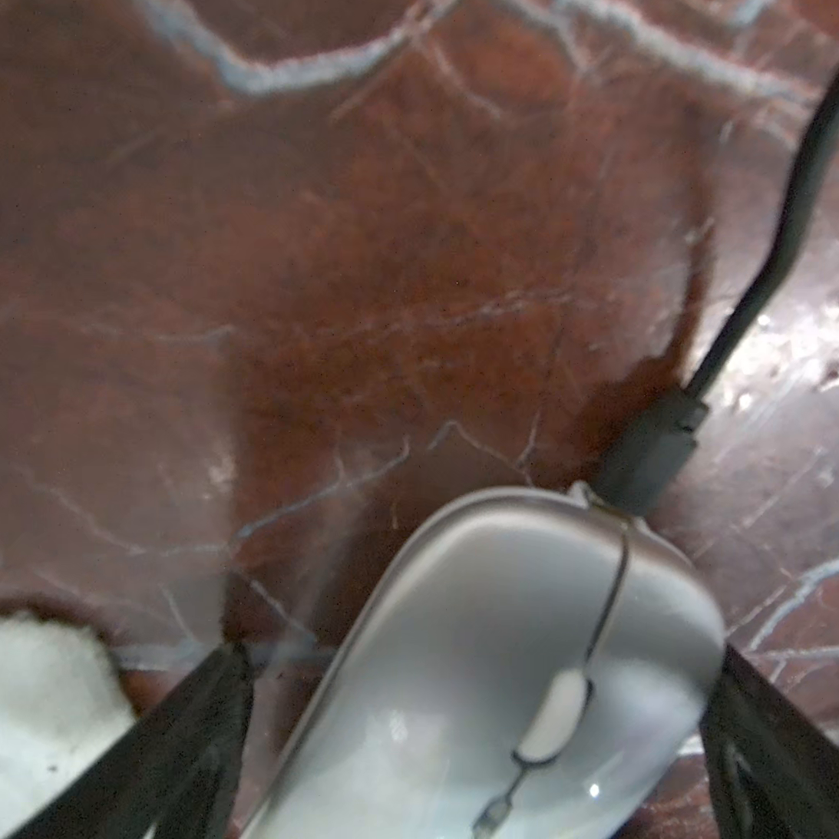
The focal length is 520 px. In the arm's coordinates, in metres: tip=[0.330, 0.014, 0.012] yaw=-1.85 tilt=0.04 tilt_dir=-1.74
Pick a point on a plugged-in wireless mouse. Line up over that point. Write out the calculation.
Plugged-in wireless mouse: at (508, 706)
Spot straight below the gripper: (471, 669)
Error right in the picture: about 0.004 m
Error up in the picture: about 0.018 m (measured parallel to the ground, though from here the point appears below the landing spot)
Picture right, in the arm's axes = (cos(yaw), sin(yaw)) = (cos(-1.85), sin(-1.85)) = (-0.276, -0.961)
Picture up, in the arm's axes = (-sin(yaw), cos(yaw)) = (0.961, -0.276)
Move = error right * picture right + error up * picture up = 0.004 * (-0.276, -0.961) + 0.018 * (0.961, -0.276) = (0.016, -0.009) m
Goal = tip + move = (0.330, 0.014) + (0.016, -0.009) = (0.346, 0.005) m
Distance to move = sqrt(0.016^2 + (-0.009)^2) = 0.018 m
Lined up before moving (within 0.02 m)? 0.018 < 0.02, so yes
